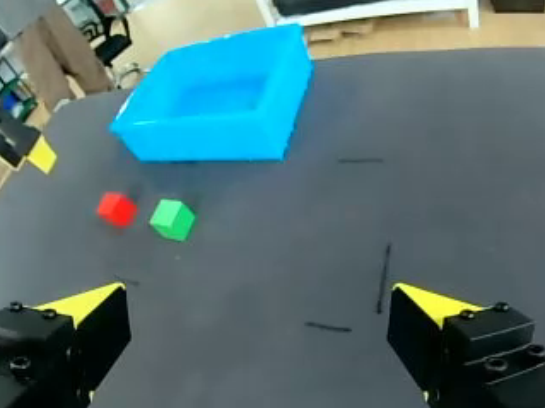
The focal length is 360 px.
which of the spot at column 139, row 343 and the spot at column 484, row 246 does the camera see from farther away

The spot at column 139, row 343

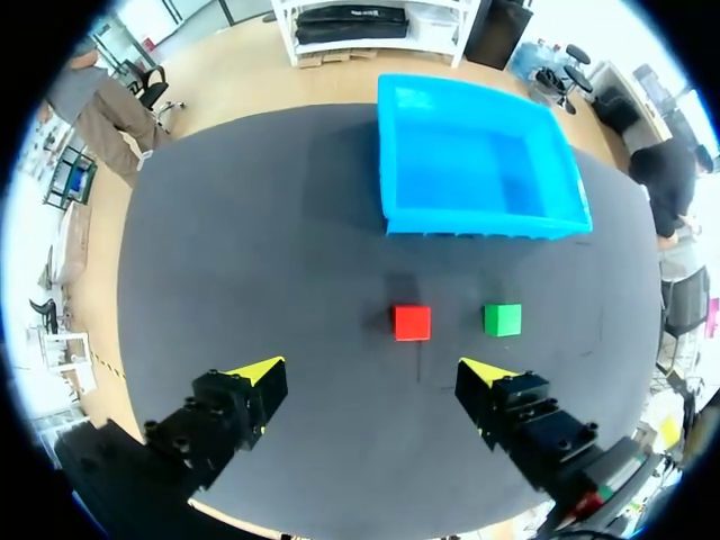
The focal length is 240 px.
which of the red cube seen at column 411, row 322 and the empty box seen at column 473, row 219 does the camera see from farther away

The red cube

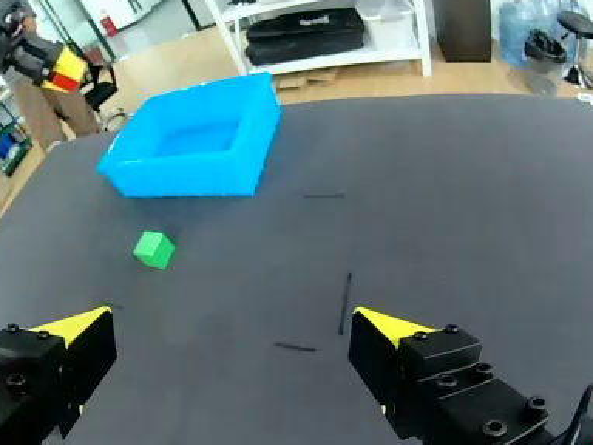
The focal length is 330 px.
which of the green cube seen at column 153, row 249 and the spot at column 85, row 30 does the camera see from farther away

The spot at column 85, row 30

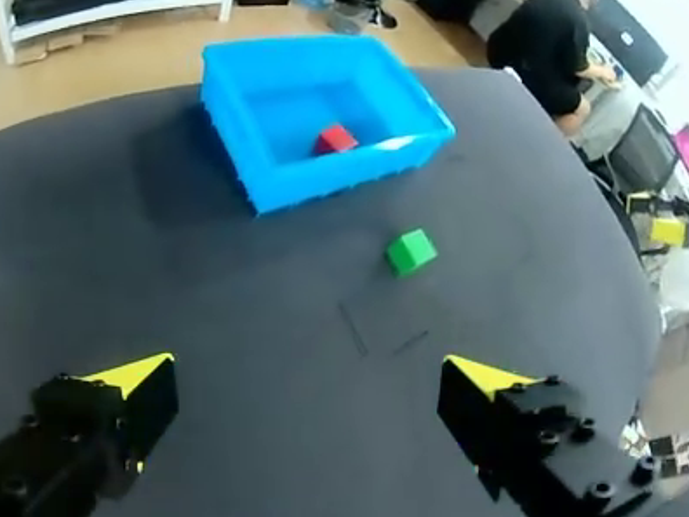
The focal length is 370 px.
which of the red cube seen at column 338, row 141 and the spot at column 533, row 242 does the camera see from farther away

The spot at column 533, row 242

